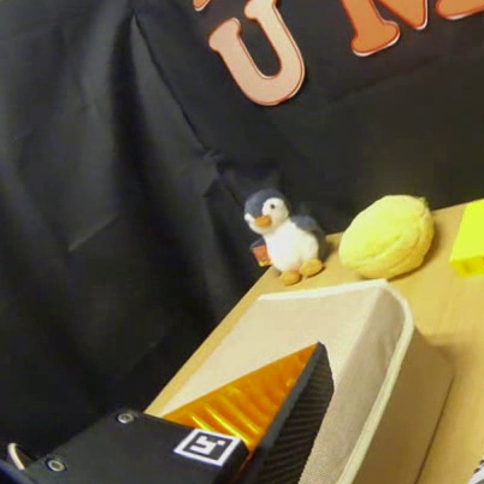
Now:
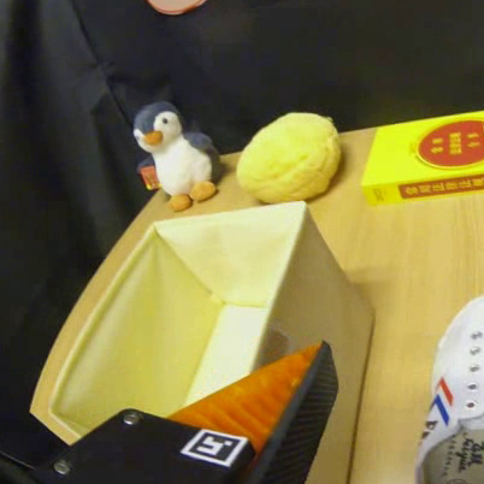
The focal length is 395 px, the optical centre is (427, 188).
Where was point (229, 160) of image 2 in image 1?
[333, 240]
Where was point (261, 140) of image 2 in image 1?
[360, 221]
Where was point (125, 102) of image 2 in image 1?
[235, 187]
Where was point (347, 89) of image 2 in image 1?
[437, 170]
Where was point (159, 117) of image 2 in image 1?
[267, 203]
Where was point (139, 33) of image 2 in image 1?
[240, 122]
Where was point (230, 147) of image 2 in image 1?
[334, 228]
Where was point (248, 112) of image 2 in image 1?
[349, 196]
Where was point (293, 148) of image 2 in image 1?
[388, 228]
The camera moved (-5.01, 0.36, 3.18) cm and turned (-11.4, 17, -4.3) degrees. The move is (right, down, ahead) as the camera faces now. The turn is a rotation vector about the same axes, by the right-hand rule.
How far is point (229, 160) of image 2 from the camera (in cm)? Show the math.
Same point in image 1: (333, 240)
Lens distortion: too large to triangulate
Estimated depth ≈ 81.3 cm
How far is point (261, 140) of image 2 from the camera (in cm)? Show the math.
Same point in image 1: (360, 221)
Lens distortion: too large to triangulate
Estimated depth ≈ 53.9 cm
